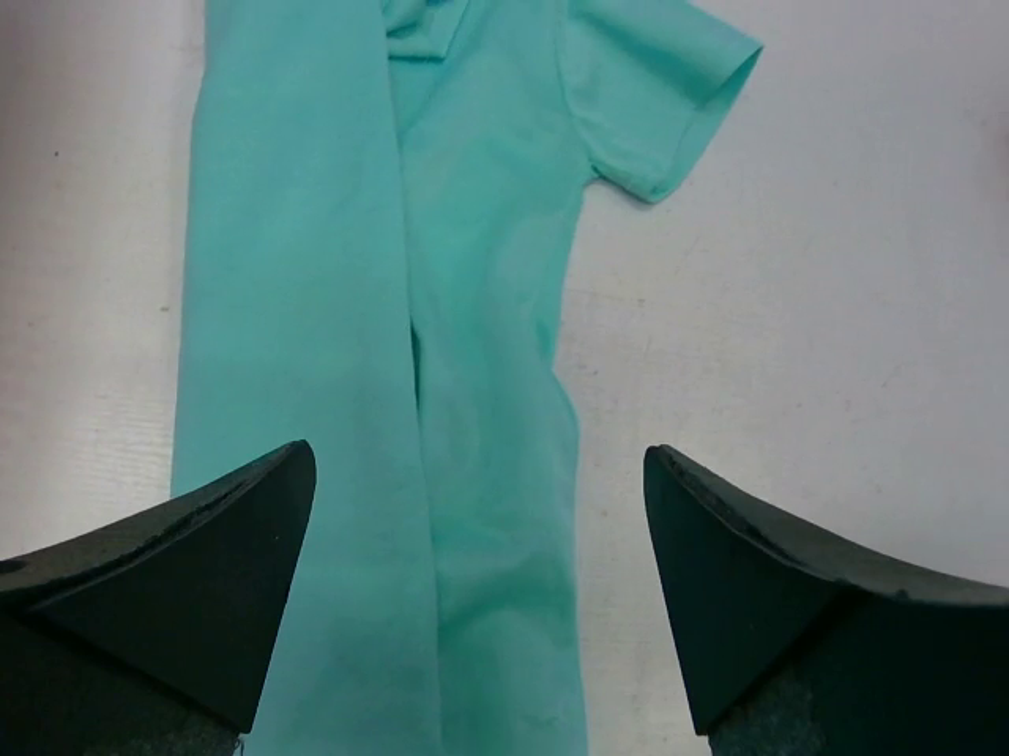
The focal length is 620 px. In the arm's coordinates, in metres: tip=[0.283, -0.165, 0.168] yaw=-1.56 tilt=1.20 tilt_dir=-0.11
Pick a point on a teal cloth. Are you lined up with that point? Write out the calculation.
Teal cloth: at (383, 205)
Going straight down, the gripper lands at: (398, 510)
Gap right in the picture ≈ -0.017 m
Gap up in the picture ≈ 0.149 m
Picture right, in the arm's axes = (cos(yaw), sin(yaw)) = (cos(-1.56), sin(-1.56)) = (0.011, -1.000)
Picture up, in the arm's axes = (-sin(yaw), cos(yaw)) = (1.000, 0.011)
Move = gap right * picture right + gap up * picture up = -0.017 * (0.011, -1.000) + 0.149 * (1.000, 0.011) = (0.149, 0.019) m
Target = tip + move = (0.283, -0.165) + (0.149, 0.019) = (0.432, -0.146) m
Distance to move = sqrt(0.149^2 + 0.019^2) = 0.150 m
Lined up (within 0.02 m)? 0.150 >= 0.02, so no
